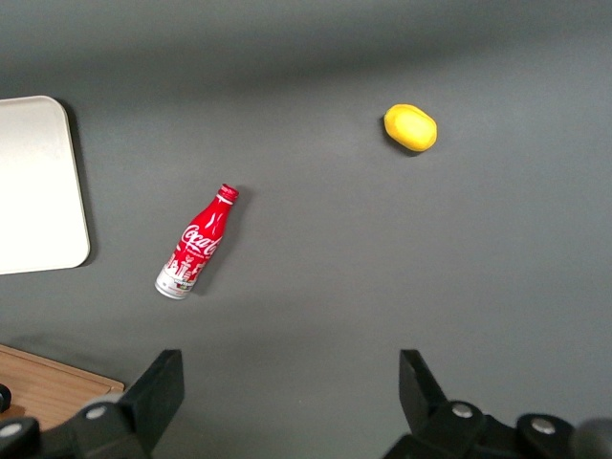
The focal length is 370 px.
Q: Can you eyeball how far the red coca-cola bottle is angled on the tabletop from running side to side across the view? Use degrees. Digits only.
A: 57
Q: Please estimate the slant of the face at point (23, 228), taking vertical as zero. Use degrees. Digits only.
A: 90
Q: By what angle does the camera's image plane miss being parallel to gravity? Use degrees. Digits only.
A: 83
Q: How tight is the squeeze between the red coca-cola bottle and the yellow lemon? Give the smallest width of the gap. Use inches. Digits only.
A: 9
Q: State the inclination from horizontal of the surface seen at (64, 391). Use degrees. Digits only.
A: 90
